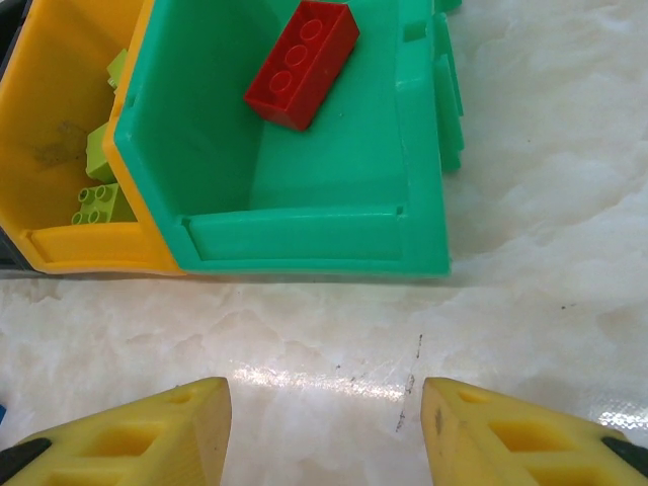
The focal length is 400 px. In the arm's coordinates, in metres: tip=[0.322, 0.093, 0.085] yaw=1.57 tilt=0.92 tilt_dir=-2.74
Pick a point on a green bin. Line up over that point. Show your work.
Green bin: at (305, 239)
Spot straight below the gripper: (411, 398)
Error right in the picture ≈ -0.024 m
Error up in the picture ≈ 0.057 m
Picture right, in the arm's axes = (cos(yaw), sin(yaw)) = (cos(1.57), sin(1.57)) = (0.001, 1.000)
Picture up, in the arm's axes = (-sin(yaw), cos(yaw)) = (-1.000, 0.001)
Move = error right × picture right + error up × picture up = -0.024 × (0.001, 1.000) + 0.057 × (-1.000, 0.001) = (-0.057, -0.024) m
Goal = tip + move = (0.322, 0.093) + (-0.057, -0.024) = (0.265, 0.069) m
Distance to move = √((-0.057)² + (-0.024)²) = 0.062 m
Lined up already (within 0.02 m)? 0.062 ≥ 0.02, so no
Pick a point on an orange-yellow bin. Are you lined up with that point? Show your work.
Orange-yellow bin: at (51, 81)
Spot straight below the gripper: (411, 398)
Error right in the picture ≈ -0.186 m
Error up in the picture ≈ 0.182 m
Picture right, in the arm's axes = (cos(yaw), sin(yaw)) = (cos(1.57), sin(1.57)) = (0.001, 1.000)
Picture up, in the arm's axes = (-sin(yaw), cos(yaw)) = (-1.000, 0.001)
Move = error right × picture right + error up × picture up = -0.186 × (0.001, 1.000) + 0.182 × (-1.000, 0.001) = (-0.182, -0.186) m
Goal = tip + move = (0.322, 0.093) + (-0.182, -0.186) = (0.140, -0.093) m
Distance to move = √((-0.182)² + (-0.186)²) = 0.260 m
Lined up (within 0.02 m)? 0.260 ≥ 0.02, so no
